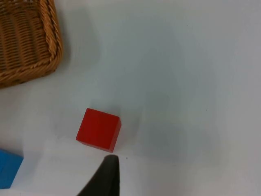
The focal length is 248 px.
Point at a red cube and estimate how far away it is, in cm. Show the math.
Pixel: (98, 130)
Edge pixels: (93, 147), (105, 112)
Size in the image = sqrt((105 - 93)^2 + (147 - 112)^2) = 37 px
Physical size ≈ 5.1 cm
Distance = focal length * physical size / size in the image = 248 * 5.1 / 37 = 34.2 cm
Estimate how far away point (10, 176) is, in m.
0.363
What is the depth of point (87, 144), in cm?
35.4
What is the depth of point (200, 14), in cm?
45.9
